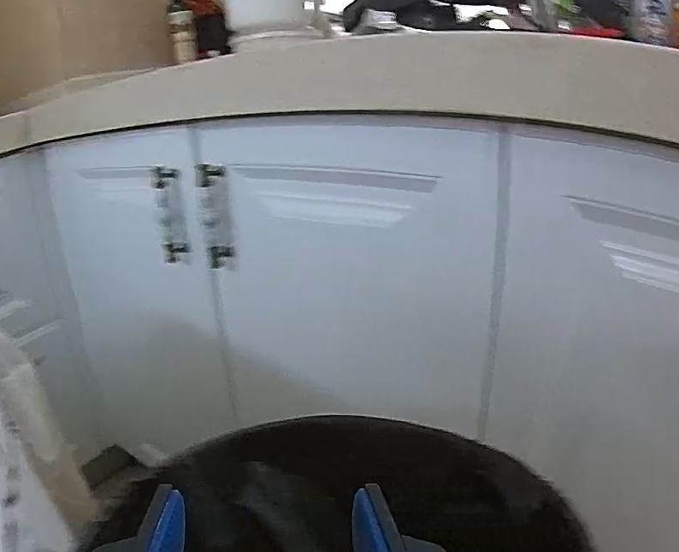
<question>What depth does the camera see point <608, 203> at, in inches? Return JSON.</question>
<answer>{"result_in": 14}</answer>
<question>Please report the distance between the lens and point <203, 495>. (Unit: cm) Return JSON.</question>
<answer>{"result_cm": 30}</answer>
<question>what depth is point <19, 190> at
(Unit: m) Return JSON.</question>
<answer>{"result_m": 0.75}</answer>
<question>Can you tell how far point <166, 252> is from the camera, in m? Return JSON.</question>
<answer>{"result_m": 0.62}</answer>
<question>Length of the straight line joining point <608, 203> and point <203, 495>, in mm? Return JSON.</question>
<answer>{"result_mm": 343}</answer>
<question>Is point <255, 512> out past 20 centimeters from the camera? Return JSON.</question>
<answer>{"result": true}</answer>
